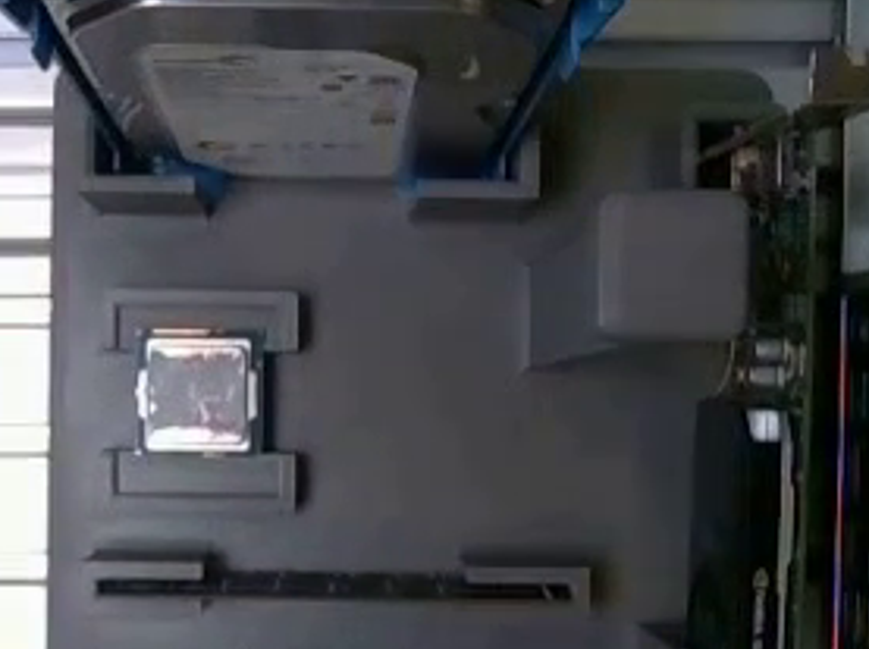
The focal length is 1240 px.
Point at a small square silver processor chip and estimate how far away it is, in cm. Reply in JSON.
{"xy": [199, 377], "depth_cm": 35.8}
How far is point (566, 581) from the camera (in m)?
0.350
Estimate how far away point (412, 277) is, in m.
0.369
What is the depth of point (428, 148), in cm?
32.5
